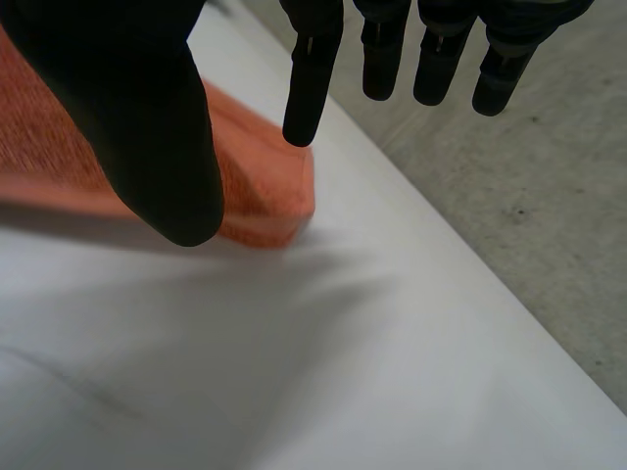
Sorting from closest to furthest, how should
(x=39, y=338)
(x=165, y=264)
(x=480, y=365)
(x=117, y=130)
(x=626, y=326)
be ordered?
(x=117, y=130)
(x=39, y=338)
(x=165, y=264)
(x=480, y=365)
(x=626, y=326)

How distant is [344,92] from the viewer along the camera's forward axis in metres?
0.649

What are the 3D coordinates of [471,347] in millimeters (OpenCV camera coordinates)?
(121, 86, 288)

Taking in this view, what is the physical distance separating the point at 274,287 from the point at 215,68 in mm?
272

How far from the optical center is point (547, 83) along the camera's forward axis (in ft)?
1.553

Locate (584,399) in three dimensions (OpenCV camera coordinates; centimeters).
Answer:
(27.1, 16.5, 37.8)

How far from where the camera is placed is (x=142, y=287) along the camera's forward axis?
14.3cm

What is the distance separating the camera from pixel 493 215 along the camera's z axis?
1.681ft

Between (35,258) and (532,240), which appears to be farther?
(532,240)

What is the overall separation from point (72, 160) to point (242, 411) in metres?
0.121

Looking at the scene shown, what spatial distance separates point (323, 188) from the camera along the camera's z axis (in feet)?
1.053

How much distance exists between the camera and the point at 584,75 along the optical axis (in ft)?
1.479

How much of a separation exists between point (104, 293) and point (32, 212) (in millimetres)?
40

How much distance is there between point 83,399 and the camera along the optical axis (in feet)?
0.345

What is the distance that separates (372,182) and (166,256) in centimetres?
31.1

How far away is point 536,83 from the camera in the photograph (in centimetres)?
48.0

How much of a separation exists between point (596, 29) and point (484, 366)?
0.424 metres

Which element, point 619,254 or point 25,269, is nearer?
point 25,269

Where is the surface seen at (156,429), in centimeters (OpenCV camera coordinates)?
(-4.5, 5.7, 11.1)

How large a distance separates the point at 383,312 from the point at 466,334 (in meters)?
0.100

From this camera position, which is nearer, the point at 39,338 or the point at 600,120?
the point at 39,338

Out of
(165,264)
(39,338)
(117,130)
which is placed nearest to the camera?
(117,130)

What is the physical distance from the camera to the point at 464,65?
20.91 inches
